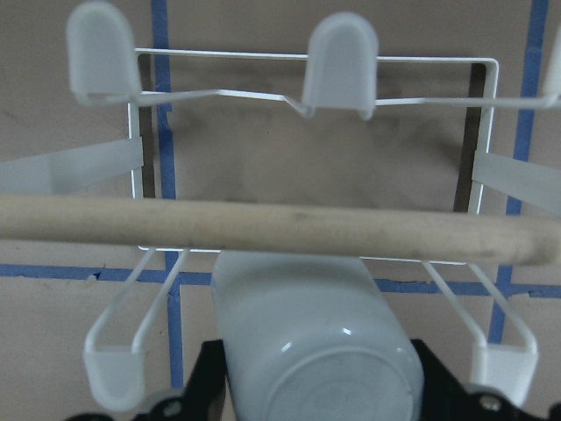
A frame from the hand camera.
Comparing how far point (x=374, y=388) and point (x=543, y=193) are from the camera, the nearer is point (x=374, y=388).
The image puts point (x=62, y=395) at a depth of 32.9cm.
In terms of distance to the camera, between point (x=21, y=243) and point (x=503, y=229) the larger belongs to point (x=21, y=243).
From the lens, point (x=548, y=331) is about 29.6cm away.
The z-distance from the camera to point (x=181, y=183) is 28.4cm.
